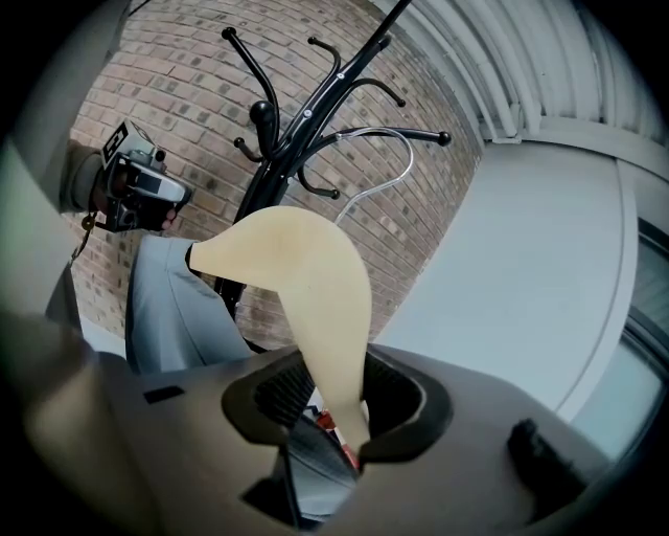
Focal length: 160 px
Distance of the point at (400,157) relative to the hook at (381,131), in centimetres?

Around 62.3 cm.

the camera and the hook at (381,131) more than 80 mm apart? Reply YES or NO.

YES

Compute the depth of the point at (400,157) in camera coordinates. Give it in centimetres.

About 63.1 cm.

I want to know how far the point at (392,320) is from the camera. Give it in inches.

I'd estimate 42.5 in.

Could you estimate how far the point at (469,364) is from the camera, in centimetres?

62.4 cm, roughly.

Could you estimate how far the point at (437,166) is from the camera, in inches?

Its depth is about 28.8 in.

